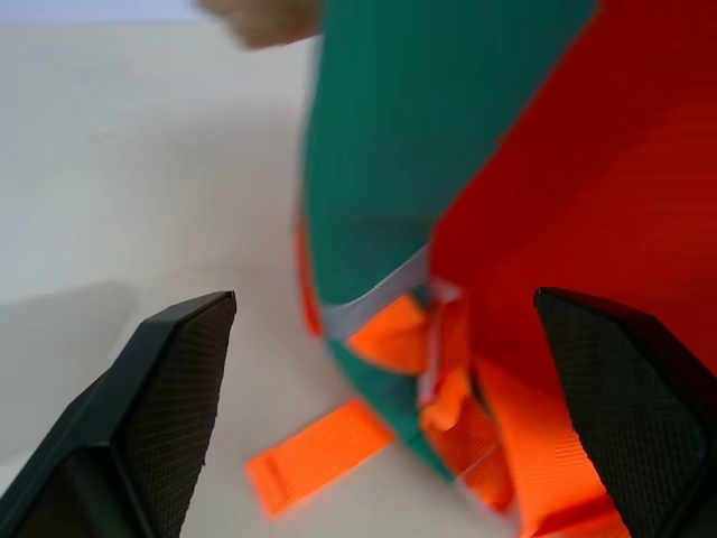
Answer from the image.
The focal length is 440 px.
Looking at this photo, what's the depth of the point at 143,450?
It's about 61 mm away.
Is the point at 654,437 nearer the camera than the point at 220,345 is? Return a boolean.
True
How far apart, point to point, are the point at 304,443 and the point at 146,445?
~130 mm
